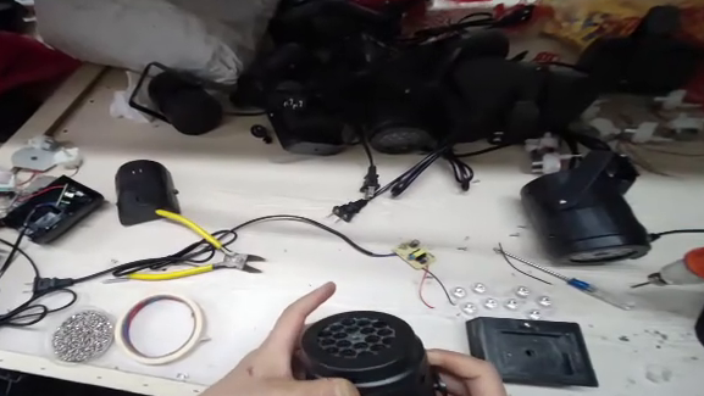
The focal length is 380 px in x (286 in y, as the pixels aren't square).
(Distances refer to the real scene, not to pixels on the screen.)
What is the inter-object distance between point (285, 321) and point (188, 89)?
45.3 centimetres

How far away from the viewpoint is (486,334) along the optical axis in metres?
0.350

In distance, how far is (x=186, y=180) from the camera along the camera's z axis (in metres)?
0.482

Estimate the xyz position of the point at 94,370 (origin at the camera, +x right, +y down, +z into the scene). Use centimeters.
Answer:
(-25.3, 22.7, 31.0)

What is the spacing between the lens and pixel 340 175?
502mm

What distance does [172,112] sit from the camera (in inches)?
19.76

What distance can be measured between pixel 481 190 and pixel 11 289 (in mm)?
576

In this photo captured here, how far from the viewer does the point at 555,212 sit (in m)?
0.428

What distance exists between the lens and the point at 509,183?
509 mm

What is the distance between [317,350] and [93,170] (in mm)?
463

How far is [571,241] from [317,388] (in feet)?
1.032

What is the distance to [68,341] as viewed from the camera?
32.0 centimetres

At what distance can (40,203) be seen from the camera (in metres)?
0.405

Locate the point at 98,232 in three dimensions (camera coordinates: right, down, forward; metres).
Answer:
(-0.317, 0.056, 0.415)

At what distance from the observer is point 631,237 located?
1.302 feet

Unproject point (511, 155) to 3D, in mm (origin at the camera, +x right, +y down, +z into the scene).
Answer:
(183, -66, 531)

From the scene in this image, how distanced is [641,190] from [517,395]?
33.1cm

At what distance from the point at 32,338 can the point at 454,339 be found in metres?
0.430
